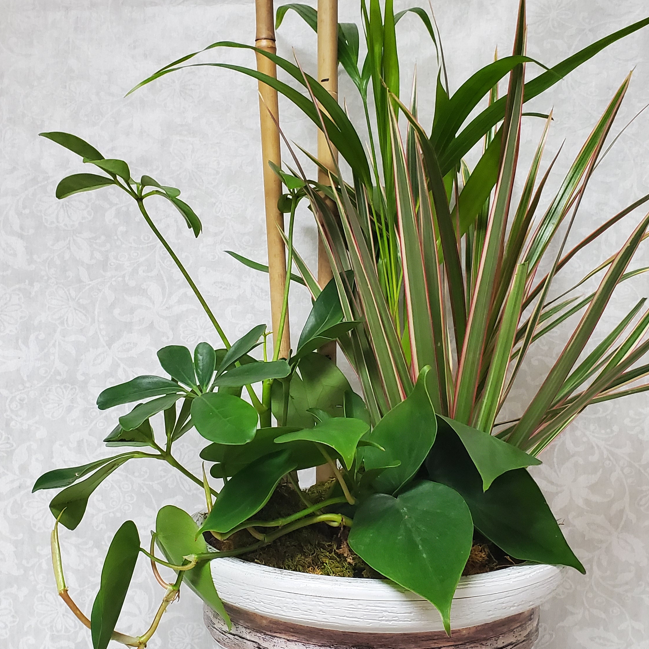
Operator: Using depth, how far is the variegated pink-edged leaf at (491,239) from the pot rim at (380,597)?
Robot: 229 mm
